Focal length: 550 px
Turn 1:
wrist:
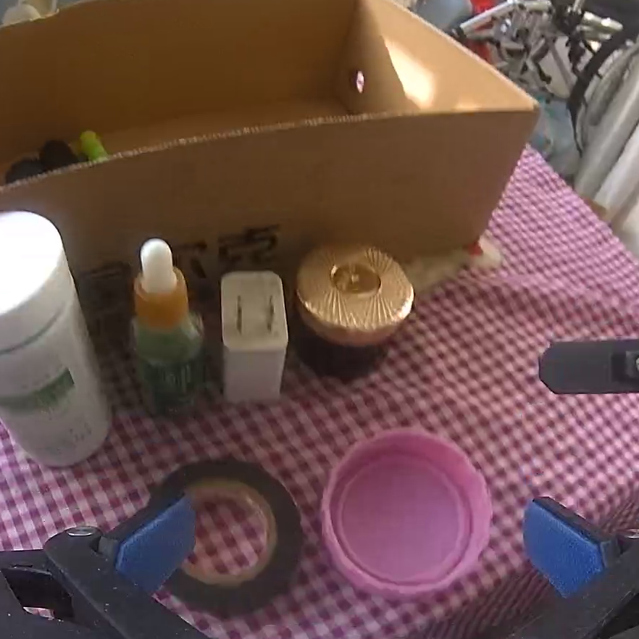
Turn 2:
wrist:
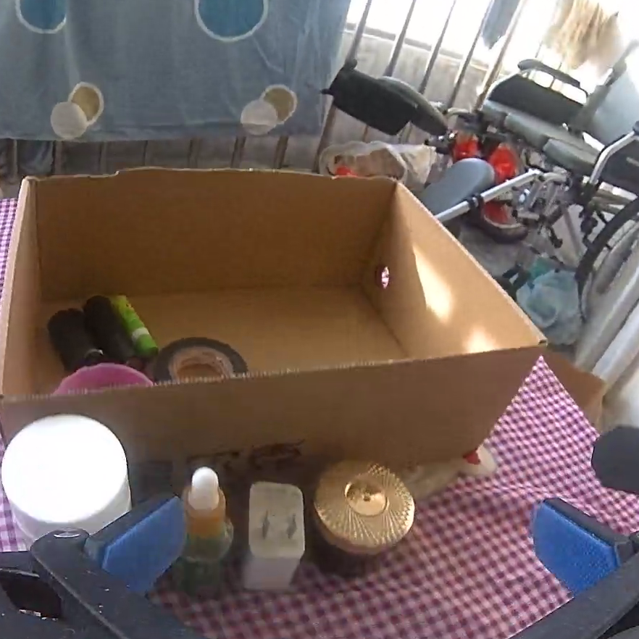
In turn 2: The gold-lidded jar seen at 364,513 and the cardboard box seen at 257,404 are 8.0 centimeters apart.
